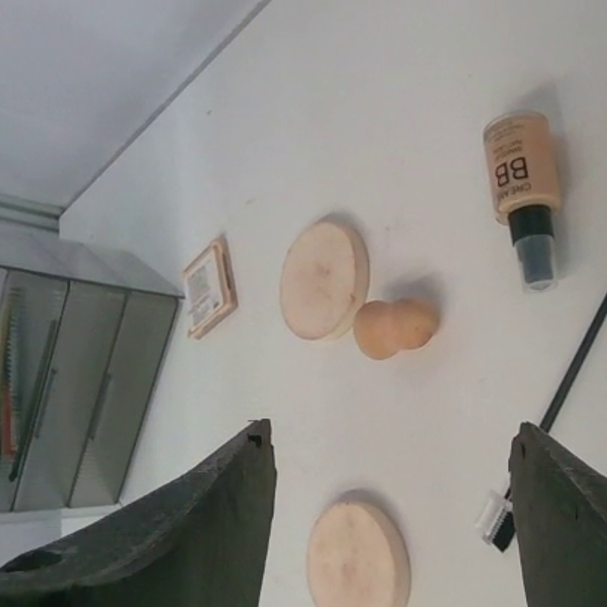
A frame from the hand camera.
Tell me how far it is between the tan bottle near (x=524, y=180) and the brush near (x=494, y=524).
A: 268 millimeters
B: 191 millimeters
B
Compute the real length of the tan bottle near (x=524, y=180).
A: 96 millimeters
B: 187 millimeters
A
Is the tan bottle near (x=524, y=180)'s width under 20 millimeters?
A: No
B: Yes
A
